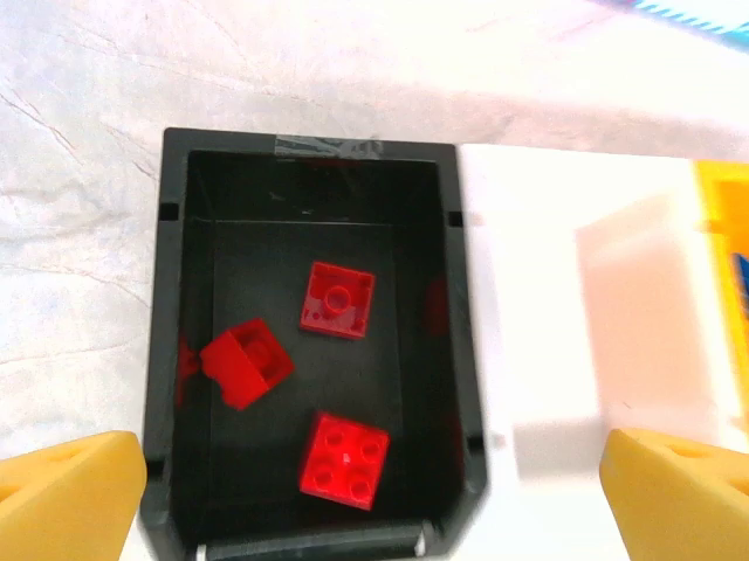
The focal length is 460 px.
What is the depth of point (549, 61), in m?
0.319
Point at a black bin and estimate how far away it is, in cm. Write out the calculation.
Position in the image: (176, 351)
Edges: (150, 343), (476, 361)
Apparent span = sqrt((476 - 150)^2 + (361 - 343)^2) = 326 px
True span: about 12.1 cm
Distance from the camera = focal length * true span / apparent span = 460 * 12.1 / 326 = 17.1 cm
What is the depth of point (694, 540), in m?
0.069
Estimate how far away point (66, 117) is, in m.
0.246
